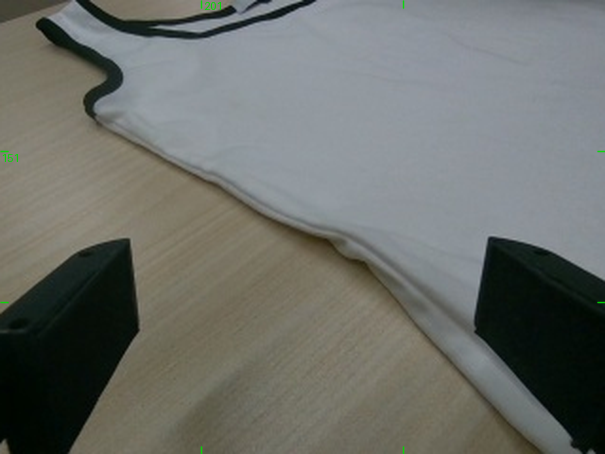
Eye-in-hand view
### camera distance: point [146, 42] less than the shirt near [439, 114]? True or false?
false

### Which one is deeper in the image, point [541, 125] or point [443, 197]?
point [541, 125]

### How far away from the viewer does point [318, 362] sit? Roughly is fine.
12cm

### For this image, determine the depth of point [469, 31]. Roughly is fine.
27cm

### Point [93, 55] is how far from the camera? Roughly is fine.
28cm

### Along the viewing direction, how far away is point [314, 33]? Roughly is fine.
29cm

